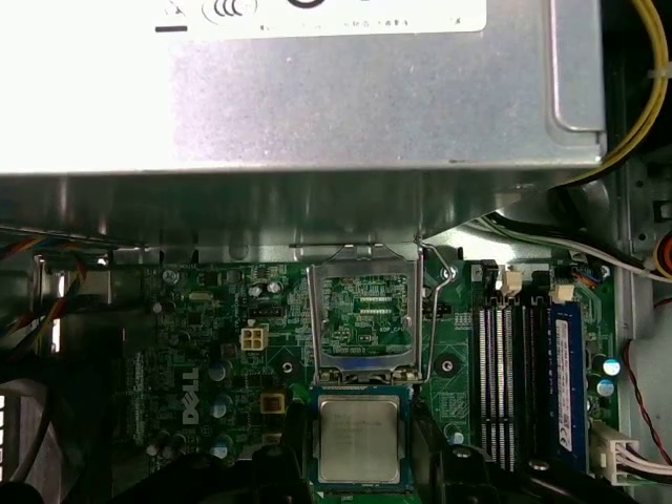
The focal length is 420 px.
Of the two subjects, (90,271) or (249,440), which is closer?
(90,271)

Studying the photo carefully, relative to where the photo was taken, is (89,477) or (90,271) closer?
(89,477)

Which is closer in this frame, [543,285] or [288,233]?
[288,233]

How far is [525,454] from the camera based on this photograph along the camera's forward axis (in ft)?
0.62

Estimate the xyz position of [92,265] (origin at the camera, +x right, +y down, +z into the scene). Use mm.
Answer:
(-102, 3, 173)

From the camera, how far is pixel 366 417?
15.2 centimetres

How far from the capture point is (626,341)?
0.670ft

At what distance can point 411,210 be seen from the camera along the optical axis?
0.315ft

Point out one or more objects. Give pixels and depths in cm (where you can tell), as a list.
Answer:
- large silvery metal box (316, 126): 5.7 cm
- socket (364, 316): 19.7 cm
- green motherboard (201, 348): 19.8 cm
- thin wire lever (435, 309)

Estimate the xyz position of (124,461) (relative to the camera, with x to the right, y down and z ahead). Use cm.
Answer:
(-9.9, 9.6, 19.2)

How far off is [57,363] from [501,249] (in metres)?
0.19

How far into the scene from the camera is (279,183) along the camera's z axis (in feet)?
0.22

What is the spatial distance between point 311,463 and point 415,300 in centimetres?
7.7

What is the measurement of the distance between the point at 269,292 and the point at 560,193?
5.98 inches

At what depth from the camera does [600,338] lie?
0.20 m

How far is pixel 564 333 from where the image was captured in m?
0.17

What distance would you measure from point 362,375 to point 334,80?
0.505 feet

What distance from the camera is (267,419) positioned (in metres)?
0.20
